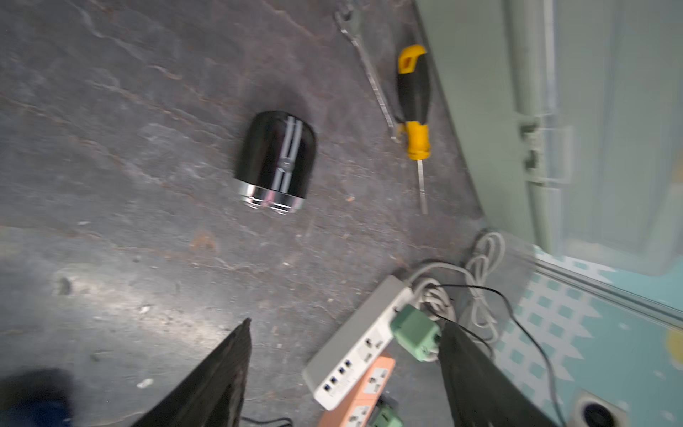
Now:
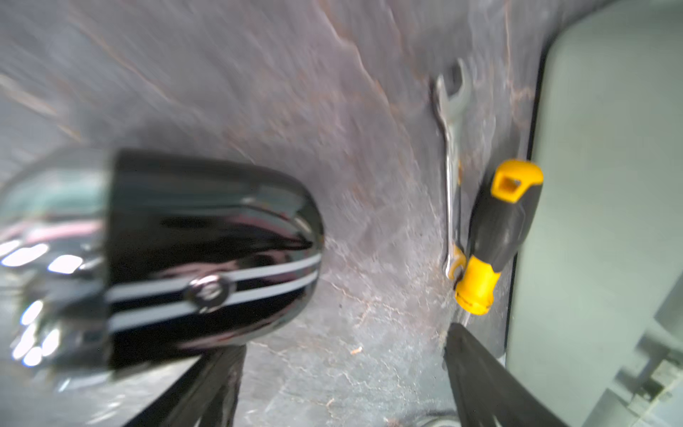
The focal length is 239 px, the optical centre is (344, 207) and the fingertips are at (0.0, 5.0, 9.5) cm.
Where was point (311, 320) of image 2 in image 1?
[314, 176]
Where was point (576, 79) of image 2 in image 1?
out of view
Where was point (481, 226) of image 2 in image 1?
[403, 97]
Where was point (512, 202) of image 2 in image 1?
[410, 71]
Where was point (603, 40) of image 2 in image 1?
out of view
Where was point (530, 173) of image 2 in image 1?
[416, 50]
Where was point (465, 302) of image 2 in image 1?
[412, 154]
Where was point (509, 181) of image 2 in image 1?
[405, 60]
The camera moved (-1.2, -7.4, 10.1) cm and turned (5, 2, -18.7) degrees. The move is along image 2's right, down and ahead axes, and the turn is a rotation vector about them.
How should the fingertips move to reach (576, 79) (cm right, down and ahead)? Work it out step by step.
Same point in image 1: out of view, so can't triangulate
Depth ≈ 12.7 cm
Right of the camera ≈ 12.4 cm
Down from the camera ≈ -6.4 cm
From the fingertips = (right, down, depth) − fingertips = (12.4, -6.4, 12.7) − (0.0, 5.0, 9.5) = (12.4, -11.4, 3.2) cm
If I closed now, would that point be between the fingertips? no
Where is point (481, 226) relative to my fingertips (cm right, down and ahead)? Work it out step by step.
Same point in image 1: (403, 97)
Lens distortion: small, but non-square pixels can throw off triangulation
Depth ≈ 16.1 cm
Right of the camera = (x − centre x) × depth ÷ focal length = (481 − 344) × 16.1 ÷ 239 = 9.2 cm
Down from the camera = (y − centre y) × depth ÷ focal length = (226 − 207) × 16.1 ÷ 239 = 1.3 cm
From the fingertips = (right, down, depth) − fingertips = (9.2, 1.3, 16.1) − (0.0, 5.0, 9.5) = (9.2, -3.7, 6.6) cm
If I closed now, would that point be between the fingertips? no
